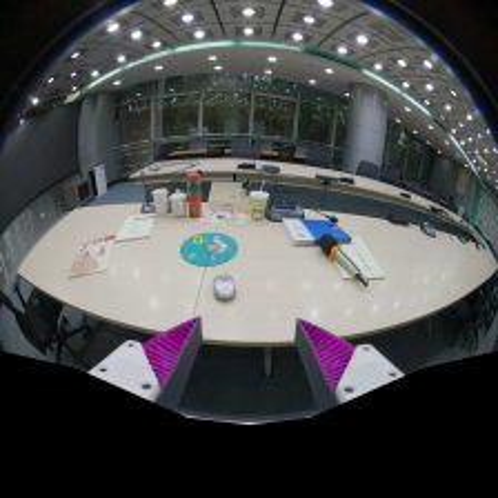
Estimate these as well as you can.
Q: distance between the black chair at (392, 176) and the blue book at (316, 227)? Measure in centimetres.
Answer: ~399.0 cm
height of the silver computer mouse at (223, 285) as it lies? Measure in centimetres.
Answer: Its top is 3.0 cm up.
